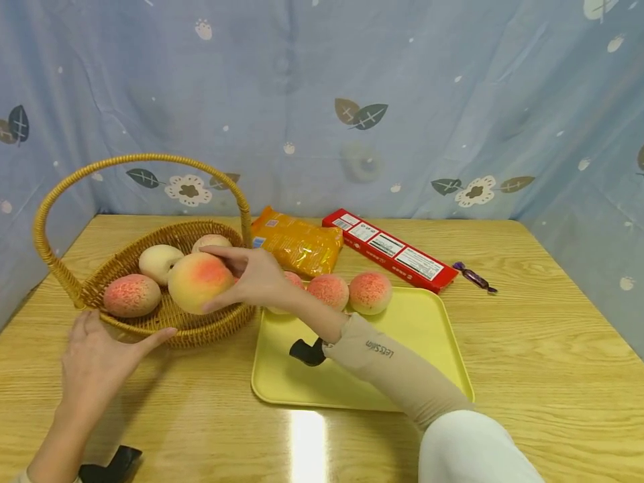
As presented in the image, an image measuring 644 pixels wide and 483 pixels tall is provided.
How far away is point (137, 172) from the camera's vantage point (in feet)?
1.943

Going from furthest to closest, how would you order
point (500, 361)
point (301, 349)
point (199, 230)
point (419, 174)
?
point (419, 174) → point (199, 230) → point (500, 361) → point (301, 349)

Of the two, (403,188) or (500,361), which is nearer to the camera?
(500,361)

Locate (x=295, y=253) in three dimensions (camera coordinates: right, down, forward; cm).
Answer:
(-5.0, 2.6, 58.3)

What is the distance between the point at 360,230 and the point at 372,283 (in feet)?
0.597

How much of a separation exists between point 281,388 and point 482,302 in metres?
0.388

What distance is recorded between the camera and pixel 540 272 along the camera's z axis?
648mm

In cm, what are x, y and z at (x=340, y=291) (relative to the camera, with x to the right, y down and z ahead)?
(2.8, 8.5, 48.6)

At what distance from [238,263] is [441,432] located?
286 mm

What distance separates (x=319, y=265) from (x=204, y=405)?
294 millimetres

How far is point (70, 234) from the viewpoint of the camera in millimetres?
580

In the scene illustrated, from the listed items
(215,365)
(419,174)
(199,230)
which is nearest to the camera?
(215,365)

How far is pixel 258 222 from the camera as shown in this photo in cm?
65.1

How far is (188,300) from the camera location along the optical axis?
0.344 metres

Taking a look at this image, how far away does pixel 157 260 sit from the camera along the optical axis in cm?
48.4

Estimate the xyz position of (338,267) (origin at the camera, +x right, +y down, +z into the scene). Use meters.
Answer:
(0.031, 0.056, 0.599)

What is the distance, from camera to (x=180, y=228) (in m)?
0.553

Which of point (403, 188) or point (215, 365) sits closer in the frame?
point (215, 365)

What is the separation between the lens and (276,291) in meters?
0.346

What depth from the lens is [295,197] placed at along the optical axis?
673 mm

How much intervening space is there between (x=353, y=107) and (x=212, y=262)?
1.191 feet

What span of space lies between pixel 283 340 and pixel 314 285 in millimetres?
103

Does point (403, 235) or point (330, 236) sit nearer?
point (330, 236)
